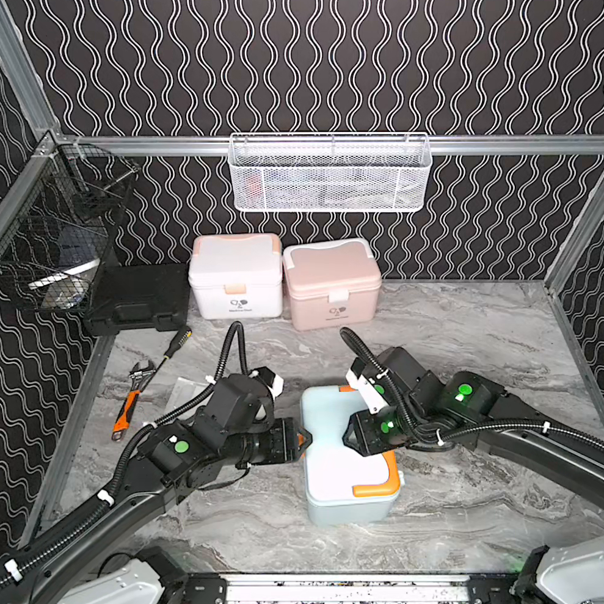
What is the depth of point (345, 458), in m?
0.762
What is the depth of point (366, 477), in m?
0.743
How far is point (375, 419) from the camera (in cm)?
67.1
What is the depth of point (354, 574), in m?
0.797
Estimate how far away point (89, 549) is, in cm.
44.9
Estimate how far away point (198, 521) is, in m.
0.848
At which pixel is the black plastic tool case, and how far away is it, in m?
(129, 298), 1.132 m
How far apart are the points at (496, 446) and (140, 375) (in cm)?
79.7
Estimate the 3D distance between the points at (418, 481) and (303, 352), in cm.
38.8
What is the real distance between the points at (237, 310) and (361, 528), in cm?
56.9
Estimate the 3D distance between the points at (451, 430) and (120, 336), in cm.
87.9
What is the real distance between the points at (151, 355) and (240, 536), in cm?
47.4
